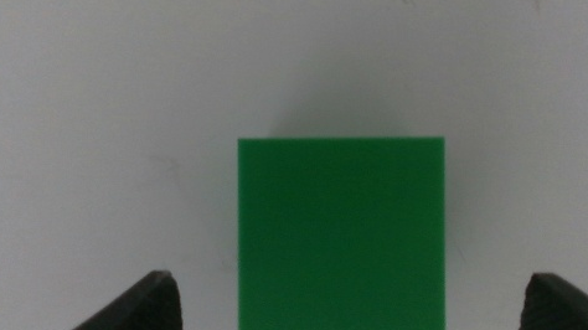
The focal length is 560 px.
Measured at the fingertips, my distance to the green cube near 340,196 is 0.03m.
